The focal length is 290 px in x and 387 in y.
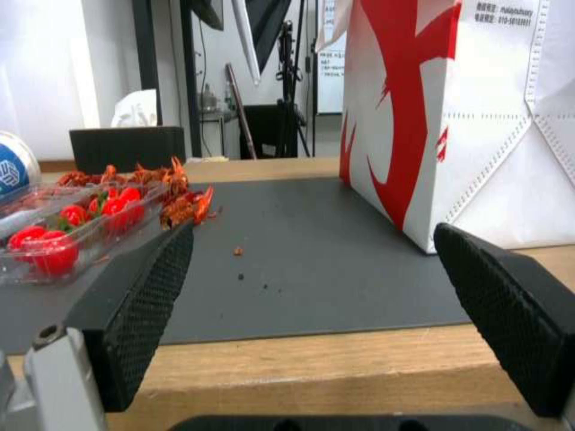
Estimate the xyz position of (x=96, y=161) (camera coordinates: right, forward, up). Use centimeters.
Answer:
(-45.0, 67.0, 9.9)

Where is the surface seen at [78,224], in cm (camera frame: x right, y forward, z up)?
(-23.2, 31.5, -0.6)

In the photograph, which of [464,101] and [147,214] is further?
[147,214]

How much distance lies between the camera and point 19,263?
0.243m

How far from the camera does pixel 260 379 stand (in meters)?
0.157

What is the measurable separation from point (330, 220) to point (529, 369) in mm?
281

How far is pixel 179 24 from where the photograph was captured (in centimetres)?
117.6

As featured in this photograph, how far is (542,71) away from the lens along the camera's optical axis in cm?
24.5

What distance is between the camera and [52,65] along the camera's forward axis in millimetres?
679

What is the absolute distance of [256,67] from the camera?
1.237 m

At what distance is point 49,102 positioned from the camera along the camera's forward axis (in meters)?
0.699

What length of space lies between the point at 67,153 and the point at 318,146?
2.288 metres

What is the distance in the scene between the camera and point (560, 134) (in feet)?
0.845

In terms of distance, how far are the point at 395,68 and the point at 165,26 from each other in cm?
100.1

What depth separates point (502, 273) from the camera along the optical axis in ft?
0.288

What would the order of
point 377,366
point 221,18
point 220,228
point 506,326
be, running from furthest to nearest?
point 221,18 → point 220,228 → point 377,366 → point 506,326

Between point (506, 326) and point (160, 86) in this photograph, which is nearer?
point (506, 326)

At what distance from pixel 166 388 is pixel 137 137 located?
2.058 ft

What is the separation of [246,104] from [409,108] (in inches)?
102.85

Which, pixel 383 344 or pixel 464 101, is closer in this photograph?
pixel 383 344

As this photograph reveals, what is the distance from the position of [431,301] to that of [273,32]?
4.221 feet

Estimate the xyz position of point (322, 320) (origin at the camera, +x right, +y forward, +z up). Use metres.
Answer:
(0.022, 0.196, -0.052)

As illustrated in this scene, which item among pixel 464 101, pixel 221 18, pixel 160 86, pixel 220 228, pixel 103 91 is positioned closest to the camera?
pixel 464 101
